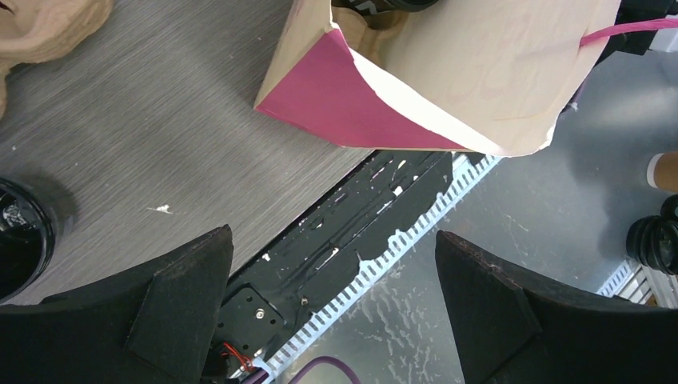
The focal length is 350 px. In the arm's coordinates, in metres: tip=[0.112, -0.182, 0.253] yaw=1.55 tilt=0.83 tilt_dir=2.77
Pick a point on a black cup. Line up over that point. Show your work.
Black cup: at (38, 210)
Going straight down, the gripper lands at: (255, 188)
Gap right in the picture ≈ -0.161 m
Gap up in the picture ≈ -0.003 m
Picture right, in the arm's axes = (cos(yaw), sin(yaw)) = (cos(1.55), sin(1.55)) = (0.021, 1.000)
Picture up, in the arm's axes = (-sin(yaw), cos(yaw)) = (-1.000, 0.021)
Move = gap right * picture right + gap up * picture up = -0.161 * (0.021, 1.000) + (-0.003) * (-1.000, 0.021) = (0.000, -0.161) m
Goal = tip + move = (0.112, -0.182) + (0.000, -0.161) = (0.112, -0.343) m
Distance to move = sqrt(0.000^2 + (-0.161)^2) = 0.161 m
Already lined up (within 0.02 m)? 0.161 >= 0.02, so no
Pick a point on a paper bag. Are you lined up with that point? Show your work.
Paper bag: at (474, 83)
Going straight down, the gripper lands at: (255, 188)
Gap right in the picture ≈ 0.099 m
Gap up in the picture ≈ 0.077 m
Picture right, in the arm's axes = (cos(yaw), sin(yaw)) = (cos(1.55), sin(1.55)) = (0.021, 1.000)
Picture up, in the arm's axes = (-sin(yaw), cos(yaw)) = (-1.000, 0.021)
Move = gap right * picture right + gap up * picture up = 0.099 * (0.021, 1.000) + 0.077 * (-1.000, 0.021) = (-0.075, 0.101) m
Goal = tip + move = (0.112, -0.182) + (-0.075, 0.101) = (0.037, -0.081) m
Distance to move = sqrt((-0.075)^2 + 0.101^2) = 0.126 m
Lined up (within 0.02 m)? 0.126 >= 0.02, so no
